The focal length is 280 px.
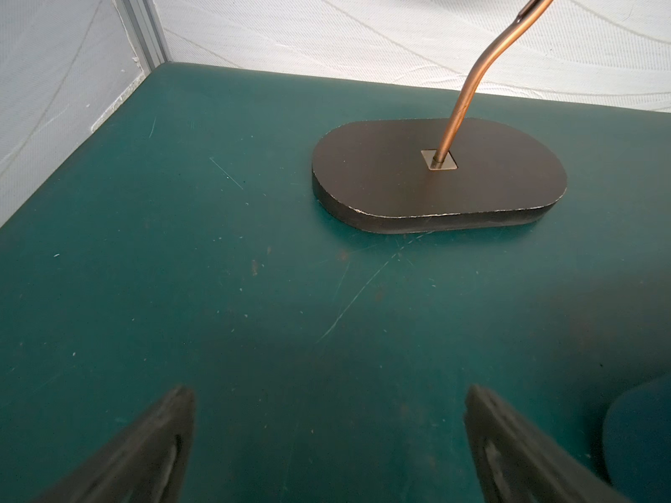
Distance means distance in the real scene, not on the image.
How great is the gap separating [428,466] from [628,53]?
1.518 ft

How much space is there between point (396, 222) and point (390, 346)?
81 millimetres

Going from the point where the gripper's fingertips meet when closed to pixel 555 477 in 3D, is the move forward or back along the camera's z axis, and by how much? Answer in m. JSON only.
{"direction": "back", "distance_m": 0.034}

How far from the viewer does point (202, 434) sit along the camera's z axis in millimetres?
138

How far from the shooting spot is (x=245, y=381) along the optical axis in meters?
0.153

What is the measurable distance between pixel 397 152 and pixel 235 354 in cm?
18.8

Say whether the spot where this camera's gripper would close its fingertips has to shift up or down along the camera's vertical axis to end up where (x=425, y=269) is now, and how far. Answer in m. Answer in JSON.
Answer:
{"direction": "up", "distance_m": 0.037}

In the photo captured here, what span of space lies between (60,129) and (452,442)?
421 millimetres

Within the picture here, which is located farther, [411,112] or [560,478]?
[411,112]

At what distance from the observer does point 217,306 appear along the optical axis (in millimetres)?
175

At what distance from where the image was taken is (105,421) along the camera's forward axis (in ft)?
0.456

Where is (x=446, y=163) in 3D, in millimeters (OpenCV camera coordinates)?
(92, -68, 232)

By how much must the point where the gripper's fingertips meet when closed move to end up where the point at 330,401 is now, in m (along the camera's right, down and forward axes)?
(-0.001, 0.025, 0.054)

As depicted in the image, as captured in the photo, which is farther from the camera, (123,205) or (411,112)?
(411,112)

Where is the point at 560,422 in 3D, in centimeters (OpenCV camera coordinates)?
(11.7, 8.3, 14.9)

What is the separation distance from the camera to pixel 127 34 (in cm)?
33.9

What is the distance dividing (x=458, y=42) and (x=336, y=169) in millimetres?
239

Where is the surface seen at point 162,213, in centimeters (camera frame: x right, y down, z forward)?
(-13.4, -2.7, 21.4)

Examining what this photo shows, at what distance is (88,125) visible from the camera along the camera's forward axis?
0.312 meters

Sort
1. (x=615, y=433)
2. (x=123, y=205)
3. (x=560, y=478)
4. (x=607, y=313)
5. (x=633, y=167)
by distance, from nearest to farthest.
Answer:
(x=560, y=478) → (x=615, y=433) → (x=607, y=313) → (x=123, y=205) → (x=633, y=167)

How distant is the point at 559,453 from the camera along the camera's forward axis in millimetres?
66

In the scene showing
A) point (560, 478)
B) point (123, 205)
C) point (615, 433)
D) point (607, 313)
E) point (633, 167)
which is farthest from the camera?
point (633, 167)

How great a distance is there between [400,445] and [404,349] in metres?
0.045

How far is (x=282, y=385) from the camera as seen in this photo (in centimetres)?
15.3

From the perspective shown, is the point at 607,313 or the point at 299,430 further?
the point at 607,313

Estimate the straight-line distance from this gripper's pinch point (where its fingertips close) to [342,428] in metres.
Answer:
0.059

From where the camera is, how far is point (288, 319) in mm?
173
